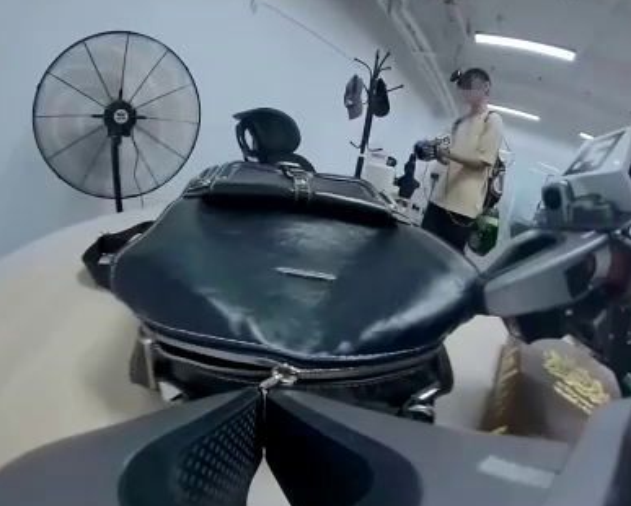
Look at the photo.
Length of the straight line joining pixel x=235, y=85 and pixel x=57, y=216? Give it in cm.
143.2
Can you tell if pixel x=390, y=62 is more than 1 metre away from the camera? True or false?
True
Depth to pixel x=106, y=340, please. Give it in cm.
16.1
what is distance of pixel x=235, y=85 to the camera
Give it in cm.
153.2
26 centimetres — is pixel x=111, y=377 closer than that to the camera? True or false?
True
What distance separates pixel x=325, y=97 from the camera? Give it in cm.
231.1
